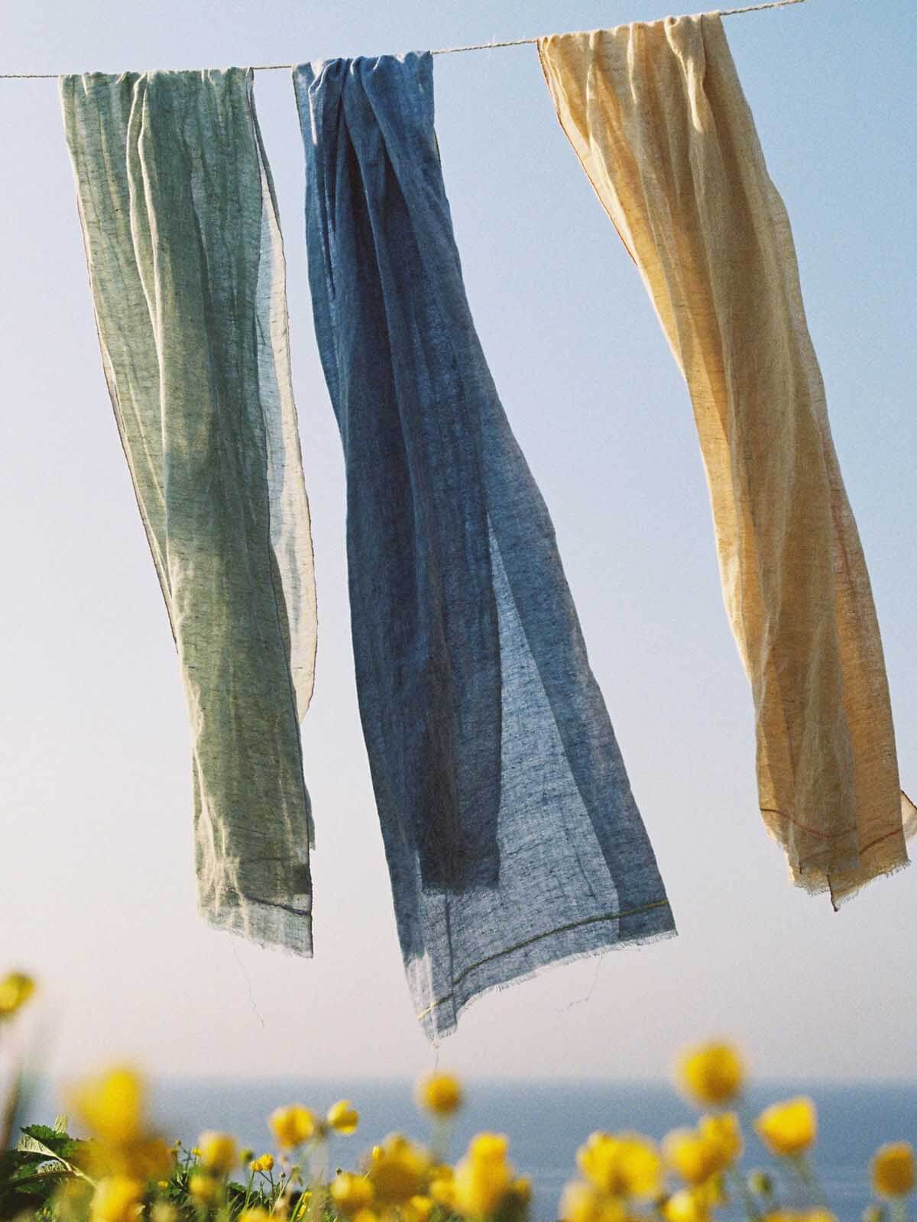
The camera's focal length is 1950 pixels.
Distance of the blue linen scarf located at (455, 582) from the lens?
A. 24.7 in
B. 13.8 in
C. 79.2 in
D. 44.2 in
C.

